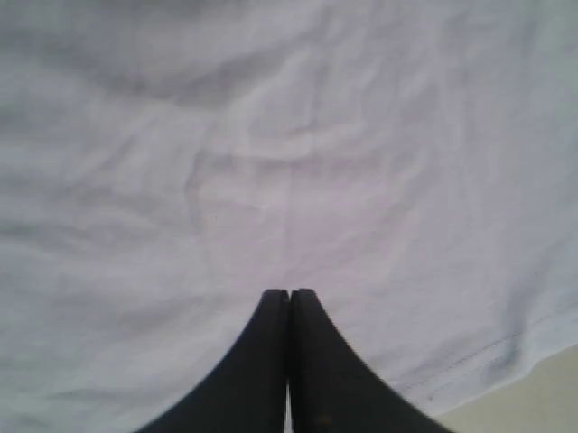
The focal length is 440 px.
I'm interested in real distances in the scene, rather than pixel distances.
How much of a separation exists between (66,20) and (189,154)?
7.1 cm

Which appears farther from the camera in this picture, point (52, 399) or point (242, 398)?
point (52, 399)

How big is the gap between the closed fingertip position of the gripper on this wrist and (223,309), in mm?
89

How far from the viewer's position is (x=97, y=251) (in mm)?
194

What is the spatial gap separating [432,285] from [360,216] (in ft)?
0.162

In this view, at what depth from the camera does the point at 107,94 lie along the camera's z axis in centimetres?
18.6

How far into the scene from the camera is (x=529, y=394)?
0.227m

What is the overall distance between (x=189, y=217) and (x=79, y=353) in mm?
77

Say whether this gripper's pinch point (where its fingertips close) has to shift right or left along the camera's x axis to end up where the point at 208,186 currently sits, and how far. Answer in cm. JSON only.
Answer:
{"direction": "left", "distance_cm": 3.4}

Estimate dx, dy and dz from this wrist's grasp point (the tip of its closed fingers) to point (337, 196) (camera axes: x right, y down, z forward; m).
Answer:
(0.023, -0.034, 0.083)

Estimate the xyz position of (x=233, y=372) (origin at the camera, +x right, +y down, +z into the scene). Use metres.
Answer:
(-0.009, 0.030, 0.078)

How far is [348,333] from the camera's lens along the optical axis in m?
0.211

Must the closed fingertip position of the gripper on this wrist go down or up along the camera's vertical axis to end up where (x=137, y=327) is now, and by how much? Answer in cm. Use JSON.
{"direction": "down", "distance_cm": 2.5}

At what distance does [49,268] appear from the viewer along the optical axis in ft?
0.631

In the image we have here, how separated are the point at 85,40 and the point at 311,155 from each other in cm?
10.4

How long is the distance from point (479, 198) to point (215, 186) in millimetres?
123

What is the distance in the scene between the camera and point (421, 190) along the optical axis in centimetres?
20.7

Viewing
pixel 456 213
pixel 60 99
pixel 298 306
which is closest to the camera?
pixel 298 306

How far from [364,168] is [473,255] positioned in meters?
0.069

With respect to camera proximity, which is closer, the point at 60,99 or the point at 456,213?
the point at 60,99

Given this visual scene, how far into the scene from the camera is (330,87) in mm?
197

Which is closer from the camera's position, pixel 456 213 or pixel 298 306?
pixel 298 306

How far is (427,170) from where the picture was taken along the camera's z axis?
207 mm

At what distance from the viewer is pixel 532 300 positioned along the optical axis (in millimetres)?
221

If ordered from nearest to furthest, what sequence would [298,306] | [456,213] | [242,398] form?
[242,398], [298,306], [456,213]

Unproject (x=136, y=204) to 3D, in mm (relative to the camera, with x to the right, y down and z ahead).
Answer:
(-65, 2, 193)

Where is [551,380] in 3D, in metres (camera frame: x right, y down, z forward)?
(0.134, 0.091, 0.228)
